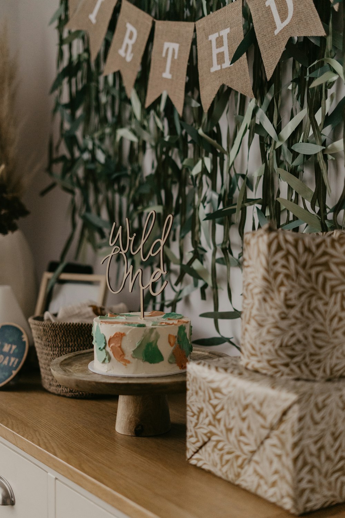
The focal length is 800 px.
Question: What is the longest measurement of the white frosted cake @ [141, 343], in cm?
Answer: About 15 cm, I think.

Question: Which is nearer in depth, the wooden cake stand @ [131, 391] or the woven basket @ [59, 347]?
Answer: It looks like the wooden cake stand is nearer.

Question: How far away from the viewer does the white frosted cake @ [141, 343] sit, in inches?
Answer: I'd estimate 50 in.

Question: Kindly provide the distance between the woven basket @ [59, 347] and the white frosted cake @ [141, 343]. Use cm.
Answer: Looks like 33 cm.

